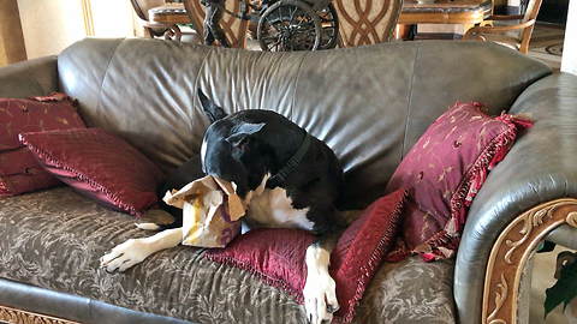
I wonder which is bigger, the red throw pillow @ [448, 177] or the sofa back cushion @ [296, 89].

The sofa back cushion.

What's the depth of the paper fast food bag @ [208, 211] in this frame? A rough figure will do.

241 cm.

